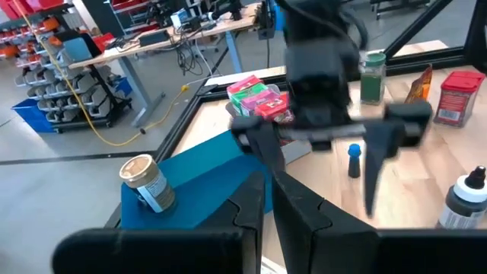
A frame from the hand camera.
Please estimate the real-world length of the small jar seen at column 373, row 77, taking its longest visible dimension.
approximately 111 millimetres

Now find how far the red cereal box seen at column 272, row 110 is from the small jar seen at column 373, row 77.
approximately 263 millimetres

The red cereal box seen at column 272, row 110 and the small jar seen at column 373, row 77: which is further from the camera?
the small jar

